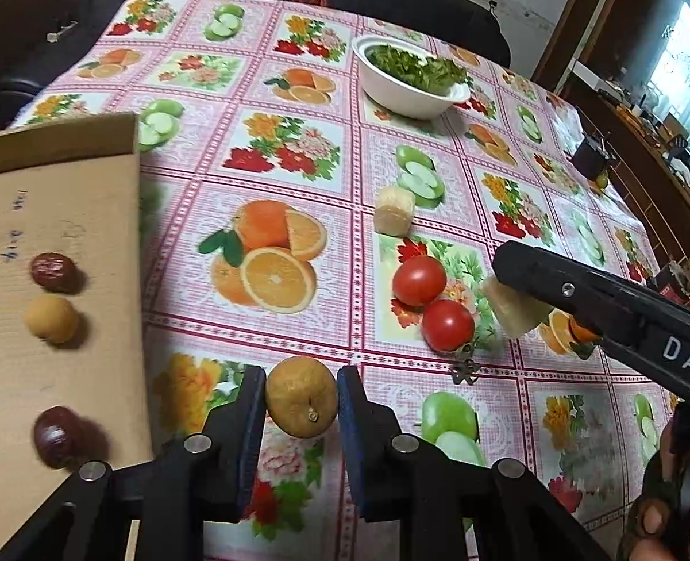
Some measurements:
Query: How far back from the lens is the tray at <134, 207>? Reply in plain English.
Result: From the viewpoint of this photo, the tray at <134, 207> is 16.5 cm away.
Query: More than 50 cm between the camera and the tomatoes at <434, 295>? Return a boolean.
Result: false
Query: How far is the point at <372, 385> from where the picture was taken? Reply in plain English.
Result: The distance between the lens and the point at <372, 385> is 19.1 cm.
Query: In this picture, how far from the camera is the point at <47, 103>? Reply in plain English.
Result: The point at <47, 103> sits 24.5 cm from the camera.
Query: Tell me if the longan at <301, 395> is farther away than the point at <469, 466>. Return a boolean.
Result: true
